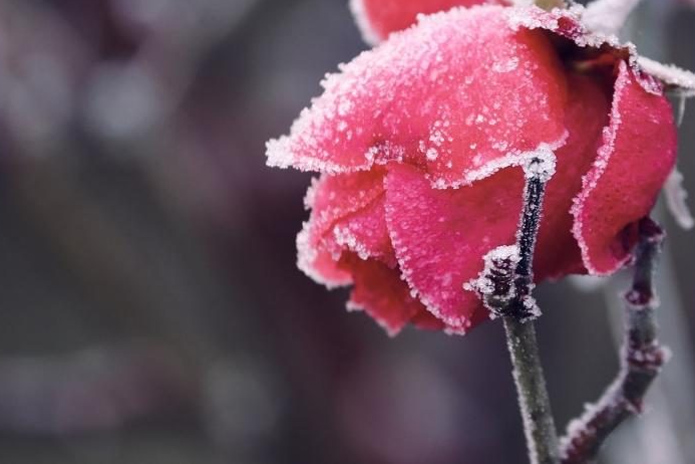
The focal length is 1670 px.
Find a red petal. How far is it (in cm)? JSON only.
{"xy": [436, 101], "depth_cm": 22.9}
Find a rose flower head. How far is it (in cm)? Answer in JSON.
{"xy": [470, 129], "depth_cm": 22.5}
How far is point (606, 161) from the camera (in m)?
0.23
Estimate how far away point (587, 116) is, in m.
0.24
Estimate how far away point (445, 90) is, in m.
0.23
